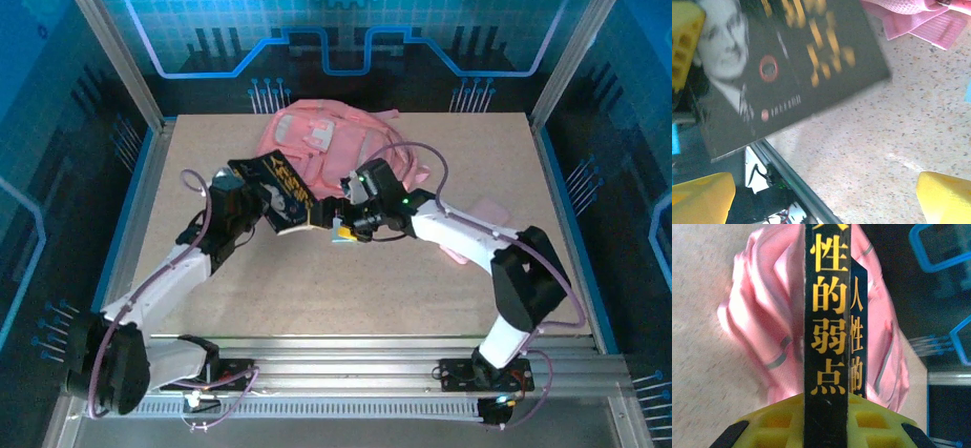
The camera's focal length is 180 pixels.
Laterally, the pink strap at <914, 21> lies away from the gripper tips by 4 inches right.
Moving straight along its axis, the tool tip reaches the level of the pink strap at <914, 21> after 6 inches.
